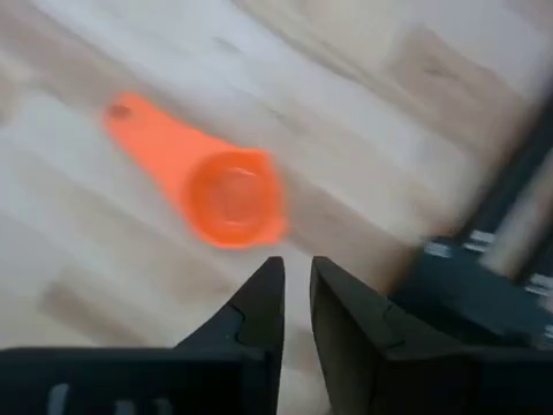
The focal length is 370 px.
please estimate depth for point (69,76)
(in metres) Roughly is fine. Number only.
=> 0.24
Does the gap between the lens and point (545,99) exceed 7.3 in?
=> yes
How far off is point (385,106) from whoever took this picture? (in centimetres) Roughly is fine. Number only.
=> 26
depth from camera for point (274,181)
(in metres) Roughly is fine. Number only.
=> 0.23
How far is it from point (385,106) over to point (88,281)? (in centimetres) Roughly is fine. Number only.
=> 24
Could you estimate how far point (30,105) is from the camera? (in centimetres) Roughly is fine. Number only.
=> 24
